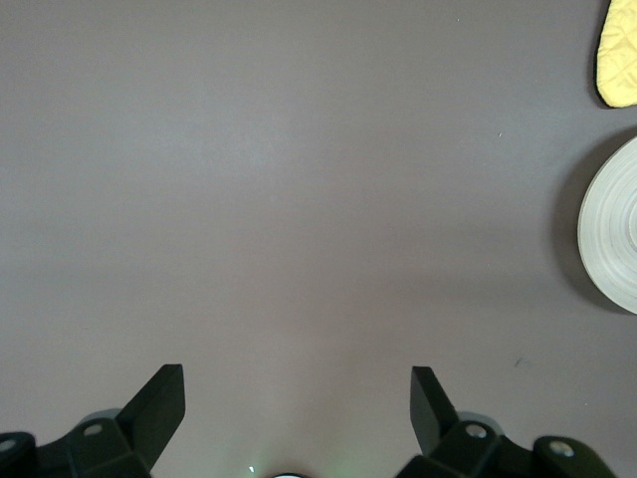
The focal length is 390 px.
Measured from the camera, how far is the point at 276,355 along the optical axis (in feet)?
2.212

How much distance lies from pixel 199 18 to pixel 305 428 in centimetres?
70.9

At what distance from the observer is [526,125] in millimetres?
586

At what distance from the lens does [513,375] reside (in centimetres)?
65.0

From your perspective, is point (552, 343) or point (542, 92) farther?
point (552, 343)

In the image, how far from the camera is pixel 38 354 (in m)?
0.709

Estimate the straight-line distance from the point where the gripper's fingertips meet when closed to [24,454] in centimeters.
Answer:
9.4

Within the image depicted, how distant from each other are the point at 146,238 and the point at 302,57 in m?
0.392

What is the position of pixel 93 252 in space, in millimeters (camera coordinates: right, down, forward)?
(-399, 16, 668)

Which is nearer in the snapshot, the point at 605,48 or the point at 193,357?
the point at 605,48

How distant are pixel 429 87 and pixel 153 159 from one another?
45.6 cm

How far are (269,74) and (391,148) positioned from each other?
0.224 m

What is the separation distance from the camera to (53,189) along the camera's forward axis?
0.655 m

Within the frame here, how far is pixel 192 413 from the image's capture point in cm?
70.5

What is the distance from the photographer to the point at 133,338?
68.9 cm

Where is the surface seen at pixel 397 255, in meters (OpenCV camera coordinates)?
(0.124, 0.020, 0.631)

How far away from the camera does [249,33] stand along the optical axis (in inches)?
23.30

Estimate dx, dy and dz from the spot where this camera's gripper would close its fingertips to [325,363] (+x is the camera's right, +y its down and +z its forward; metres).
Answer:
(0.018, 0.148, 0.506)

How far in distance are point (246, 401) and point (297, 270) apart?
0.263 metres

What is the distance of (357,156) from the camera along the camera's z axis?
609 millimetres

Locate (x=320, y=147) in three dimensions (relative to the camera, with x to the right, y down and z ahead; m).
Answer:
(-0.001, -0.151, 0.611)

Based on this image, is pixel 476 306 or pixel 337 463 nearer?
pixel 476 306

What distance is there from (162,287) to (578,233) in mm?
683

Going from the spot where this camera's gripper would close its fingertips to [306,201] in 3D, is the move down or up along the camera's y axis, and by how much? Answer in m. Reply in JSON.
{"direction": "up", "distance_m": 0.130}

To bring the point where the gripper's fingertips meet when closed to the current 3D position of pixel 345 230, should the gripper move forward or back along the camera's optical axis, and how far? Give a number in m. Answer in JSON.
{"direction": "forward", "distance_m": 0.466}

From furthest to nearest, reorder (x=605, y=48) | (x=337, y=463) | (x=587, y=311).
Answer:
1. (x=337, y=463)
2. (x=587, y=311)
3. (x=605, y=48)

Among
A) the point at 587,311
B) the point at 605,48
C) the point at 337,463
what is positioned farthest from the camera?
the point at 337,463
